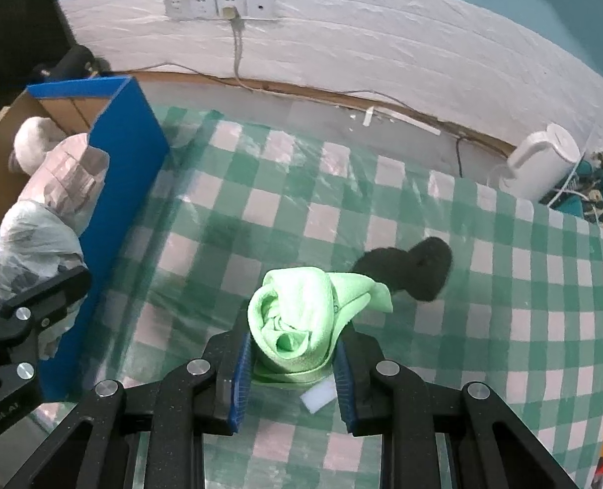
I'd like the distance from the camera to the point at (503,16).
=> 43.3 centimetres
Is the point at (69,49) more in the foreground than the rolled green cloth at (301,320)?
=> no
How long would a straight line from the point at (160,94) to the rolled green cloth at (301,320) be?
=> 107.4 centimetres
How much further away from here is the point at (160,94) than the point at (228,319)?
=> 63.1 centimetres
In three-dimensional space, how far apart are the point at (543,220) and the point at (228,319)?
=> 37.8 centimetres
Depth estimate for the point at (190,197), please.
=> 28.2 centimetres
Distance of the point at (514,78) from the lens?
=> 57.0 centimetres
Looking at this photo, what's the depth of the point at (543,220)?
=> 29.3 centimetres
